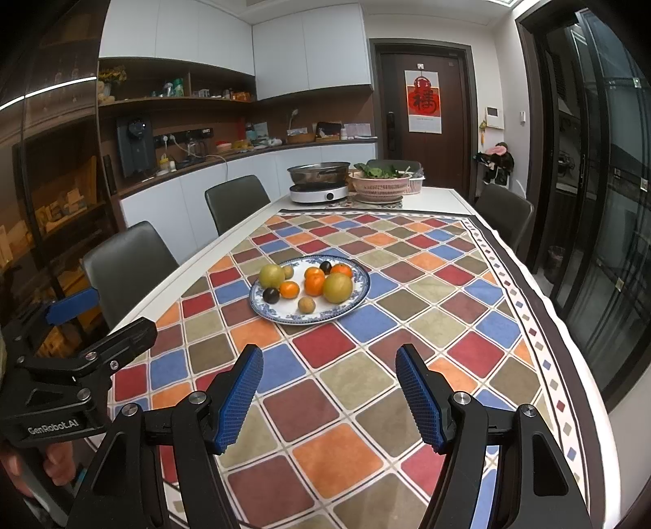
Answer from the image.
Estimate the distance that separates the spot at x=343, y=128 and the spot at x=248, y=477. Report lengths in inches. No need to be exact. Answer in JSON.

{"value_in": 95}

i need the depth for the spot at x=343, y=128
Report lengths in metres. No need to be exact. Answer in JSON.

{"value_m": 1.99}

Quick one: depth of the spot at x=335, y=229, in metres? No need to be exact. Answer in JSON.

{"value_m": 0.72}

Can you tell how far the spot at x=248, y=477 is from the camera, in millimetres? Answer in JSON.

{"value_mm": 182}

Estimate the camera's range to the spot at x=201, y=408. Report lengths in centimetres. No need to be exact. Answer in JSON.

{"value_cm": 7}

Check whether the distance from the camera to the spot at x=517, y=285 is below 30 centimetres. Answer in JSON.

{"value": false}

